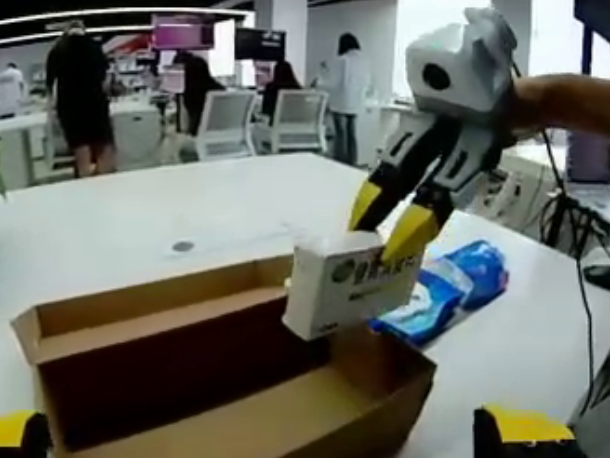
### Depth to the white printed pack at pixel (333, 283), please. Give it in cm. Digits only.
25.0

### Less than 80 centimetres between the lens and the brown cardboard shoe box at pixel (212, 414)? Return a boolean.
true

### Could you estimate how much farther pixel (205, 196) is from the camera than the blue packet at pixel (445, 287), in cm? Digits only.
40.5

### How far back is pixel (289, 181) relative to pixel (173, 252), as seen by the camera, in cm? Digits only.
45.0

